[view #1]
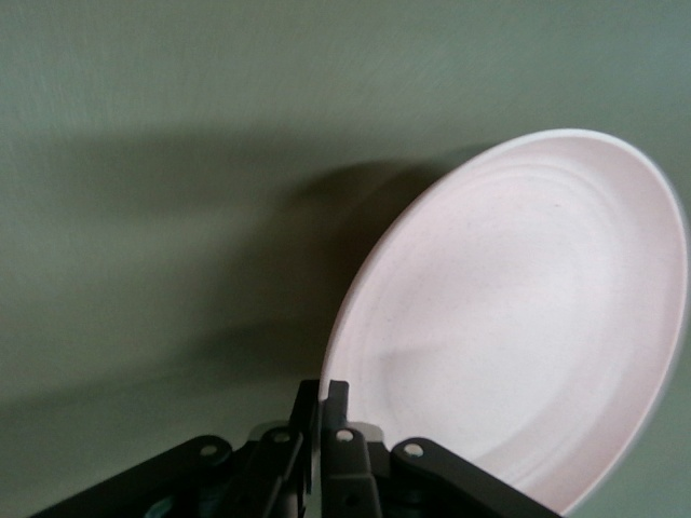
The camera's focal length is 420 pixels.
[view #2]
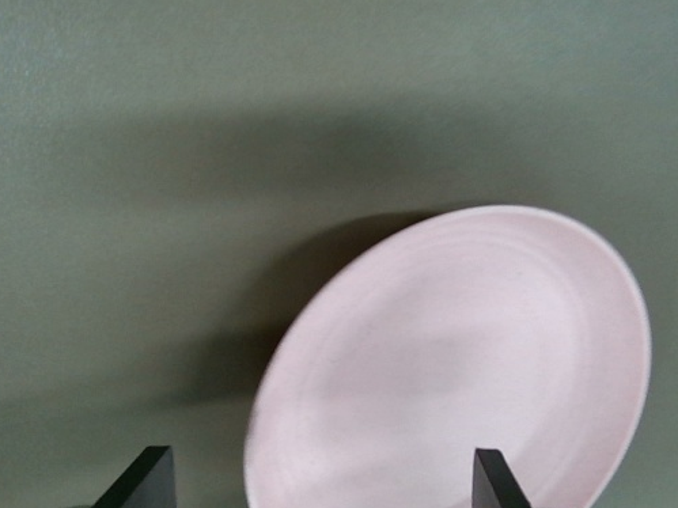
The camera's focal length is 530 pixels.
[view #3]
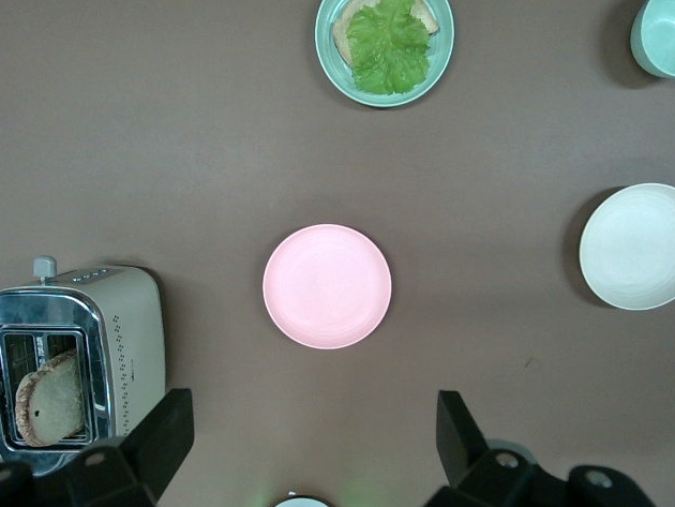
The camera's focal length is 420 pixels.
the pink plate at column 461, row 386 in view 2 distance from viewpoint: 25cm
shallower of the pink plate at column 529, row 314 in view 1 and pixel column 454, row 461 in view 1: pixel column 454, row 461 in view 1
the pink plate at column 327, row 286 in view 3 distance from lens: 66cm
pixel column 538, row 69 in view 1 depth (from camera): 22cm
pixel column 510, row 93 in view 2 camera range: 23cm
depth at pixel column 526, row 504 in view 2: 12cm
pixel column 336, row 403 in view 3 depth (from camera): 70cm
